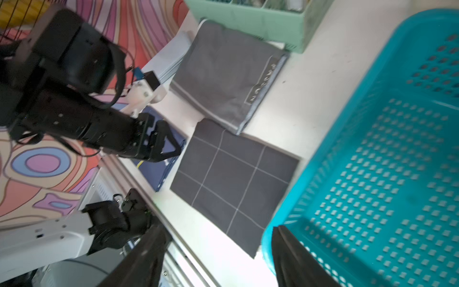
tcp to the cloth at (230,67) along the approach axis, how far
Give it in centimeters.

39.6

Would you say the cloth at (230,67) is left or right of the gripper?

right

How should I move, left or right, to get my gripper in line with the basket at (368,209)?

right

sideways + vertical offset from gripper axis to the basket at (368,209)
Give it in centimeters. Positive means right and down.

23.0, 11.3

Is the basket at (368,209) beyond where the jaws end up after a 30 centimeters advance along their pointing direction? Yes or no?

no

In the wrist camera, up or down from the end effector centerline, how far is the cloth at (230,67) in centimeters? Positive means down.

-6.6

